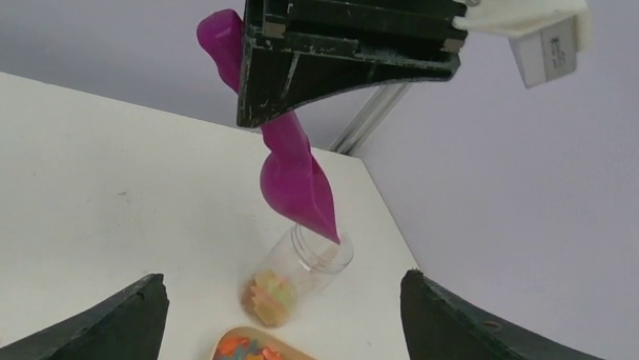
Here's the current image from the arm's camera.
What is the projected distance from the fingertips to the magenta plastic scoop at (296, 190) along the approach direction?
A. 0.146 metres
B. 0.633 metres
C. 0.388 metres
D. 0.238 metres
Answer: A
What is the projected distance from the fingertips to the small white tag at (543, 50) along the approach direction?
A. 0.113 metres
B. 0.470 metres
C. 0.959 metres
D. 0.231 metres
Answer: A
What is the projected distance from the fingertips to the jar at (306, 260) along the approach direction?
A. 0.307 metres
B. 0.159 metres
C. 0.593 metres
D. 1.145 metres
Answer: B
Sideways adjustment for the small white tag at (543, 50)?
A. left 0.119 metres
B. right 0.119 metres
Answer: B
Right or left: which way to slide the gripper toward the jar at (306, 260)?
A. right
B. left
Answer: A
